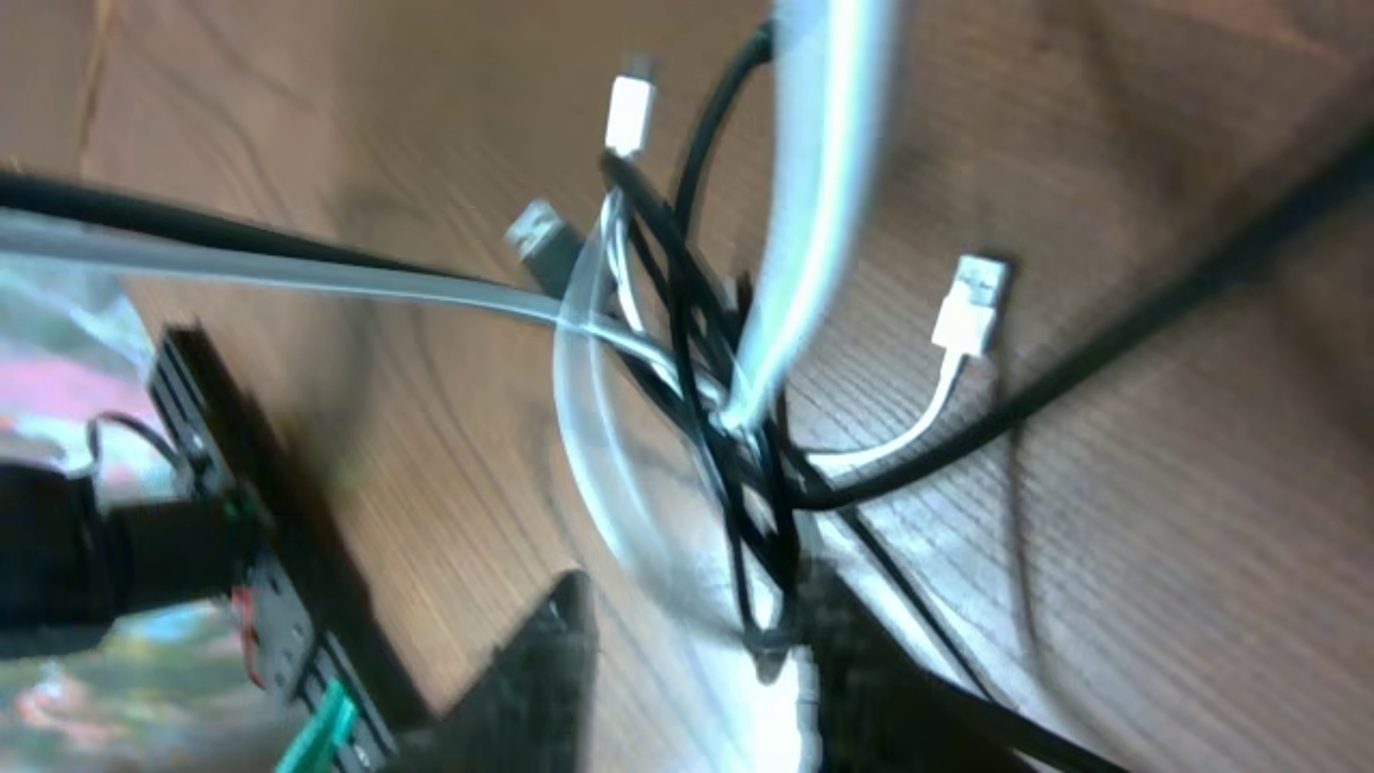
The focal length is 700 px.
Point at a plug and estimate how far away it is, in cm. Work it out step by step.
Position in the image: (971, 310)
Endpoints: (957, 352), (986, 258)
Apparent size = √((986 - 957)² + (352 - 258)²) = 98 px
Physical size ≈ 2.7 cm
Depth = focal length · physical size / apparent size = 700 · 2.7 / 98 = 19.3 cm
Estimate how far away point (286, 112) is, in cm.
44.3
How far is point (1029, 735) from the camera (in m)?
0.183
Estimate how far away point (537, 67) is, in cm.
30.2
